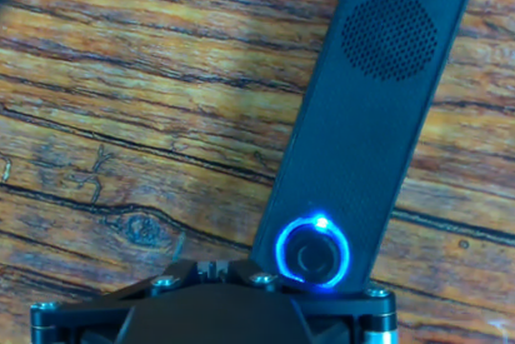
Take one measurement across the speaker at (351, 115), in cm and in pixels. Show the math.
Real size: about 5.8 cm
Endpoints: (304, 99), (416, 139)
Size in pixels = sqrt((416 - 304)^2 + (139 - 99)^2) = 119 px
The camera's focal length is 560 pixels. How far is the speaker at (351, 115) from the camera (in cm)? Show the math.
Distance from the camera = focal length * real size / size in pixels = 560 * 5.8 / 119 = 27.3 cm
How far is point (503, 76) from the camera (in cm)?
33.3
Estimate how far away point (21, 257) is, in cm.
35.3
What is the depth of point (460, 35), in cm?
33.4
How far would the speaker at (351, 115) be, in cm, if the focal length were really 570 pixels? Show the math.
Distance from the camera = focal length * real size / size in pixels = 570 * 5.8 / 119 = 27.8 cm
